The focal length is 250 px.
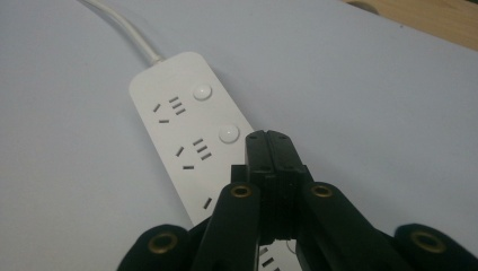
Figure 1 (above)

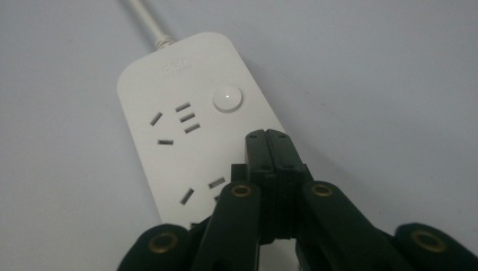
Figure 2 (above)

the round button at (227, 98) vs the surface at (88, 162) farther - The surface at (88, 162).
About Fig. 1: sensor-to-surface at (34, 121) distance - 22 centimeters.
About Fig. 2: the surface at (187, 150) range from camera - 11 centimeters.
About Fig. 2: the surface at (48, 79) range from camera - 17 centimeters.
